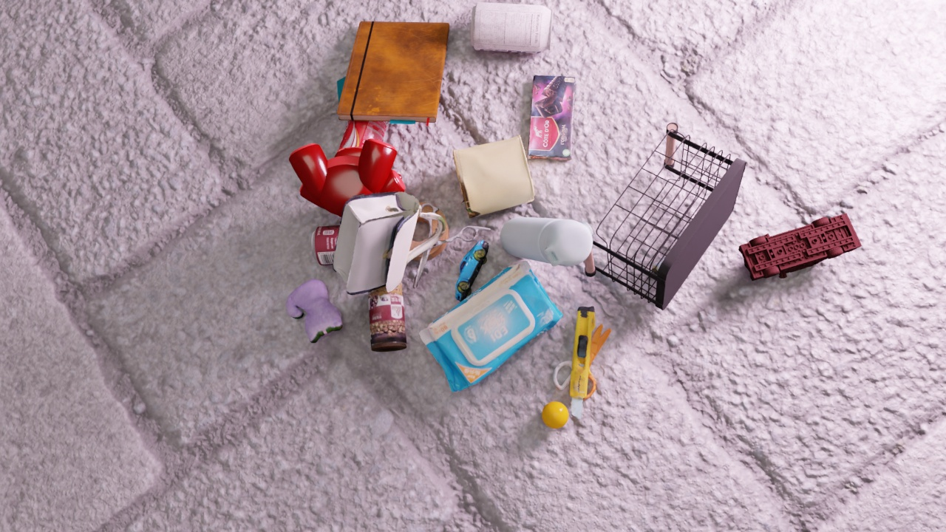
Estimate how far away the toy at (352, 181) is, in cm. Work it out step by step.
Edge pixels: (298, 177), (401, 177)
True span across the view ~ 15.9 cm
Span in pixels = 401 - 298 = 103 px
Focal length ~ 680 px
Depth = focal length * true span / span in pixels = 680 * 15.9 / 103 = 105.0 cm
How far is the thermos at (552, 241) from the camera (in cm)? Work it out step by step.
Edge pixels: (500, 238), (593, 244)
True span across the view ~ 13.7 cm
Span in pixels = sqrt((593 - 500)**2 + (244 - 238)**2) = 93 px
Depth = focal length * true span / span in pixels = 680 * 13.7 / 93 = 100.2 cm
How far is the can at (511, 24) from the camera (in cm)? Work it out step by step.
Edge pixels: (472, 26), (550, 30)
True span across the view ~ 13.4 cm
Span in pixels = sqrt((550 - 472)**2 + (30 - 26)**2) = 78 px
Depth = focal length * true span / span in pixels = 680 * 13.4 / 78 = 116.8 cm
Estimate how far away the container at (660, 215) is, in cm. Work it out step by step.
Edge pixels: (714, 148), (620, 284)
True span across the view ~ 24.5 cm
Span in pixels = sqrt((714 - 620)**2 + (284 - 148)**2) = 165 px
Depth = focal length * true span / span in pixels = 680 * 24.5 / 165 = 101.0 cm
